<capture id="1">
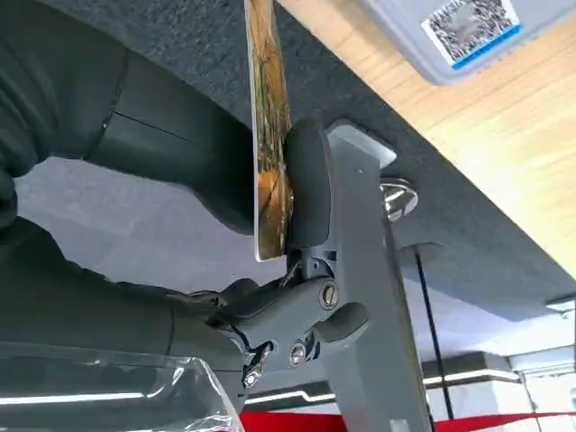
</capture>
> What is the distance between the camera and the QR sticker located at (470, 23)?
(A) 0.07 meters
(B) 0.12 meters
B
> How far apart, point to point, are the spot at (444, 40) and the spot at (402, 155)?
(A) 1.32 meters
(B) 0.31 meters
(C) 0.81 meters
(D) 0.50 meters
A
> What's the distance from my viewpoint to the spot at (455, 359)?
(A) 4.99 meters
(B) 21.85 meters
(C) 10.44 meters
A
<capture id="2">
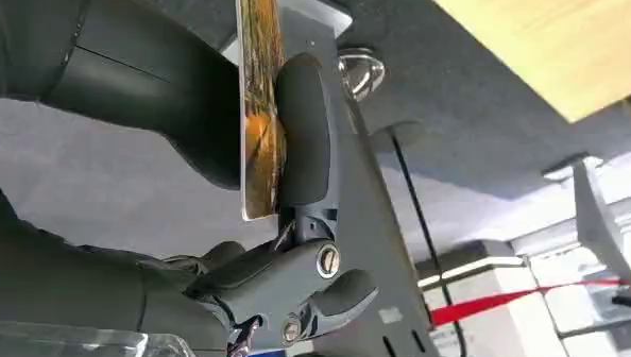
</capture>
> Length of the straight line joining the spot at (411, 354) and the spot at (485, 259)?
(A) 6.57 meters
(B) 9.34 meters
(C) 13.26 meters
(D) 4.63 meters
D
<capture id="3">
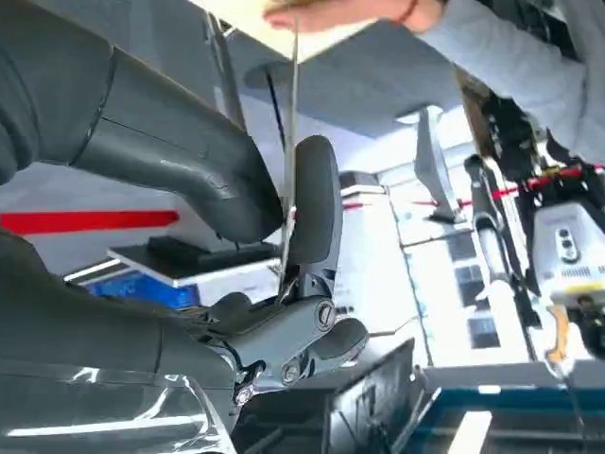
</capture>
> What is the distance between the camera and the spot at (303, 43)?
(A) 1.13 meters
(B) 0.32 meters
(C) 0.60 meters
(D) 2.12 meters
C
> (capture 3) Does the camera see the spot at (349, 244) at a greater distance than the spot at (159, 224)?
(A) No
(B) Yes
B
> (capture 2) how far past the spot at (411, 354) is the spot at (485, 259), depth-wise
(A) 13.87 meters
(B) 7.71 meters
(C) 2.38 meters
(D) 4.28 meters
D
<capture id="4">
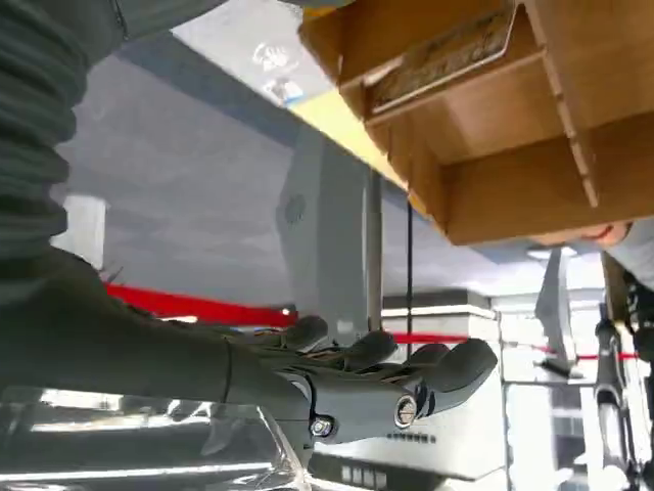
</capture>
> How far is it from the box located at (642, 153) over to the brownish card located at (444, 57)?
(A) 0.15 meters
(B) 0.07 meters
A
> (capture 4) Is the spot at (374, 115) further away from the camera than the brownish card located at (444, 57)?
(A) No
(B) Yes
B
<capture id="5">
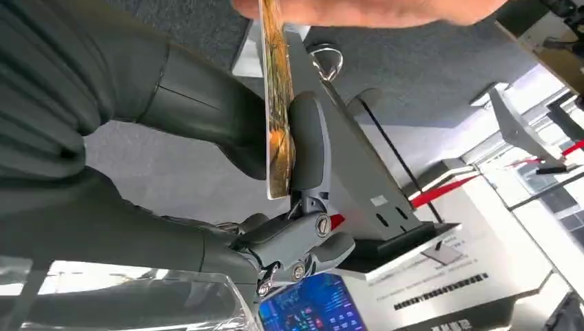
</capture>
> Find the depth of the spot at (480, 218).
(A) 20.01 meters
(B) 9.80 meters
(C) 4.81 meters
C
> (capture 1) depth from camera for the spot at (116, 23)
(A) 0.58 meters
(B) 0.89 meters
B
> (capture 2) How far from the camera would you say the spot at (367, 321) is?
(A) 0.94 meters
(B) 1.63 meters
A
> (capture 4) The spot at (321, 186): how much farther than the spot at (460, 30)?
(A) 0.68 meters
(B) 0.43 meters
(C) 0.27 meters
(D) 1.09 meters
D
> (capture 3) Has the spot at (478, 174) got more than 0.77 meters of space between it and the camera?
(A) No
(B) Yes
B
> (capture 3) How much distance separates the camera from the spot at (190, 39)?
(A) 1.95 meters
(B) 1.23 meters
B
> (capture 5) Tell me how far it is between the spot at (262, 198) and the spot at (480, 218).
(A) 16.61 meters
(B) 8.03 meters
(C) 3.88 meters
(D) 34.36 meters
C
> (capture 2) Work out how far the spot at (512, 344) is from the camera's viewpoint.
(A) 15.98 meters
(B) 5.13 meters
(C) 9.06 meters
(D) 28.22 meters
B
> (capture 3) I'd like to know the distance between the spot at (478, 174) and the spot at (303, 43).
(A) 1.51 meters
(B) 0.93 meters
A
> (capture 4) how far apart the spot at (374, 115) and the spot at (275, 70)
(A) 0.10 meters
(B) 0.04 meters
A
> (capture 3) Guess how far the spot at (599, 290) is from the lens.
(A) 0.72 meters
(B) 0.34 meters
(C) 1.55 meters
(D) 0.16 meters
C
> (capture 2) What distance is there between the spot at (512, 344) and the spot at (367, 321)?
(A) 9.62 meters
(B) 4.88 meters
B
